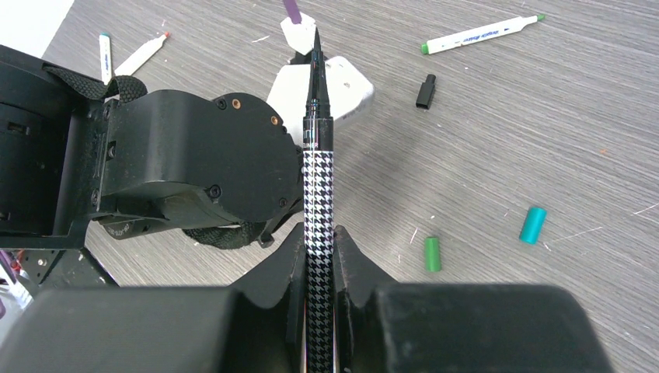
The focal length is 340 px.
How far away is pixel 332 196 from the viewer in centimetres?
10.5

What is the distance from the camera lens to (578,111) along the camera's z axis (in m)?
0.291

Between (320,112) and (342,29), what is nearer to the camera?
(320,112)

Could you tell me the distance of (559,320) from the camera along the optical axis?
0.104 feet

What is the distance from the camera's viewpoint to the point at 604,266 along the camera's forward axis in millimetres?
266

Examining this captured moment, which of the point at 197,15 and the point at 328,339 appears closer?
the point at 328,339

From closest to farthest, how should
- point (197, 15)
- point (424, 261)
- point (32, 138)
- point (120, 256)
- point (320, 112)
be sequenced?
point (320, 112) → point (32, 138) → point (424, 261) → point (120, 256) → point (197, 15)

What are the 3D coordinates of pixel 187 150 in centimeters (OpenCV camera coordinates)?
(-4.9, -1.4, 11.9)

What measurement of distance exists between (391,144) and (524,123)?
122 millimetres

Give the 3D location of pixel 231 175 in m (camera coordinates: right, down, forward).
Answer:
(-0.037, -0.006, 0.132)

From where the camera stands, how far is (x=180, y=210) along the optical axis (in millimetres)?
149

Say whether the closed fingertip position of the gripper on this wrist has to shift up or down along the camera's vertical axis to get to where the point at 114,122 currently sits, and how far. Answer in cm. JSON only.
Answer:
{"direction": "up", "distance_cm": 4.7}

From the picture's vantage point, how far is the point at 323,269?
104mm

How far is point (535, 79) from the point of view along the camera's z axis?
308 mm

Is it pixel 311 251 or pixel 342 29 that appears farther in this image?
pixel 342 29

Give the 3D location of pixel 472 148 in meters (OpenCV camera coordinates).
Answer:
(0.139, -0.040, 0.317)

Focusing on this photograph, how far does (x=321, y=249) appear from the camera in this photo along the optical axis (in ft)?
0.341

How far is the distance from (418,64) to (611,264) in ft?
0.811

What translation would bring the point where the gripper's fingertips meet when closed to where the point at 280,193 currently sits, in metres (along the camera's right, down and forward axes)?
(-0.017, -0.017, 0.001)

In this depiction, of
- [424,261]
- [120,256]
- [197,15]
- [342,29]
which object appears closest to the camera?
[424,261]

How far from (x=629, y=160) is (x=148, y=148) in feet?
1.142

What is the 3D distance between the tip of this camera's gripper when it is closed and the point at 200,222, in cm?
5.5

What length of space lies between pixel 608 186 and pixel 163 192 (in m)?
0.329

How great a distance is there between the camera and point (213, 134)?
0.126 metres

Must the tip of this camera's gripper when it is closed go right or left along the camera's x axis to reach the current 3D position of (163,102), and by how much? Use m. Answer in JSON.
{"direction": "left", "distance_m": 0.054}

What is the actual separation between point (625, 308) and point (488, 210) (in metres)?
0.121

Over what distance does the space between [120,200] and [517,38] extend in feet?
1.179
